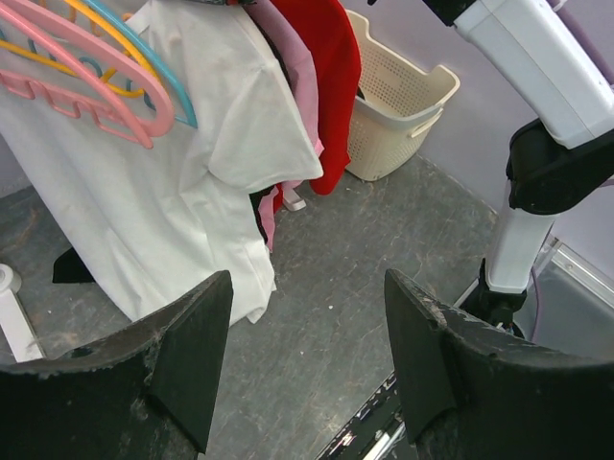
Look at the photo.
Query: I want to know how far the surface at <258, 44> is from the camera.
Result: Looks like 34.0 centimeters.
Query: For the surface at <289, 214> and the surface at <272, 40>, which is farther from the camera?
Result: The surface at <289, 214> lies farther out.
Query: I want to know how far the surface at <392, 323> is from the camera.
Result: Somewhere near 12.9 centimeters.
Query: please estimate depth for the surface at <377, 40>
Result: I'd estimate 91.5 centimeters.
